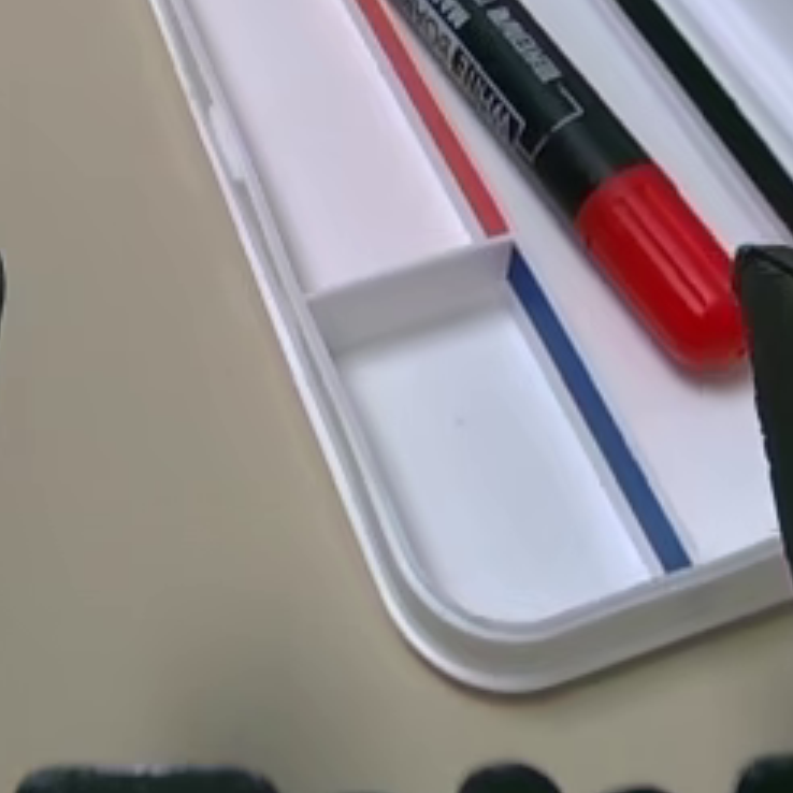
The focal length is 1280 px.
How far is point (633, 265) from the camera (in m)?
0.199
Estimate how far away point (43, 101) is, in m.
0.245
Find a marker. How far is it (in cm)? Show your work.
Position in the image: (652, 246)
Opposite edges: (509, 154), (592, 88)
Span in pixels = sqrt((592 - 509)^2 + (154 - 88)^2) = 106 px
Actual span ≈ 1.8 cm
Distance from the camera = focal length * actual span / span in pixels = 1280 * 1.8 / 106 = 21.7 cm
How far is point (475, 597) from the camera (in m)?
0.174
